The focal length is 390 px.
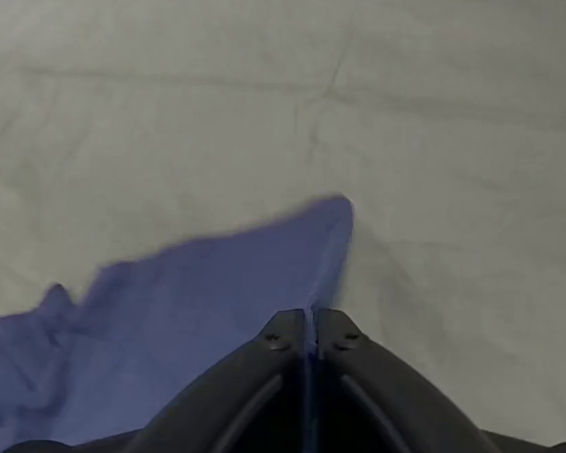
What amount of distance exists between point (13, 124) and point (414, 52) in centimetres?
40.9

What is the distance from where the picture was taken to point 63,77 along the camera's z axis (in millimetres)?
366

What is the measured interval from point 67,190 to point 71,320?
0.117 meters

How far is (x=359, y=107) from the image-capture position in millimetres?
263

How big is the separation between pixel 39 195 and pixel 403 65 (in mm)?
318

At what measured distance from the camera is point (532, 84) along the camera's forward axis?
9.58 inches

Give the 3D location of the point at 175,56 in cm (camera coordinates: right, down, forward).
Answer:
(-10.6, -16.0, 33.7)

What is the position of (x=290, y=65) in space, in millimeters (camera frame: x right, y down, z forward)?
(5, -132, 299)

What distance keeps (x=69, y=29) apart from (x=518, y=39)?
21.17 inches

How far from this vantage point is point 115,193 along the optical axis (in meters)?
0.269

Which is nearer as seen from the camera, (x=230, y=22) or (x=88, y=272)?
(x=88, y=272)

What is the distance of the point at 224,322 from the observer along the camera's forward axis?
0.650 feet

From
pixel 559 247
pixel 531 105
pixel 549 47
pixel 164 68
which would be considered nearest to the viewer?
pixel 559 247

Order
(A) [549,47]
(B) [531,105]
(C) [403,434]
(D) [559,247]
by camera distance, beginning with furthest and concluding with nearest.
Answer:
(A) [549,47] → (B) [531,105] → (D) [559,247] → (C) [403,434]

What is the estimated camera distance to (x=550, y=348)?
0.543 ft

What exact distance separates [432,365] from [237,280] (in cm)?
11.0

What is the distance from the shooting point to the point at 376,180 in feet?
0.764

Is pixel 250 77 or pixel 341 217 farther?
pixel 250 77

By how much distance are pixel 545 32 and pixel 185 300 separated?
0.369m

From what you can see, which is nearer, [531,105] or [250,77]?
[531,105]

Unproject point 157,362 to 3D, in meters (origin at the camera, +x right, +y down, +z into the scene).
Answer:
(-0.066, 0.073, 0.193)

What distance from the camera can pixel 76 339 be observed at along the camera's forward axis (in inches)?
8.10

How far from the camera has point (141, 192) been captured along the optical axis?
264 mm
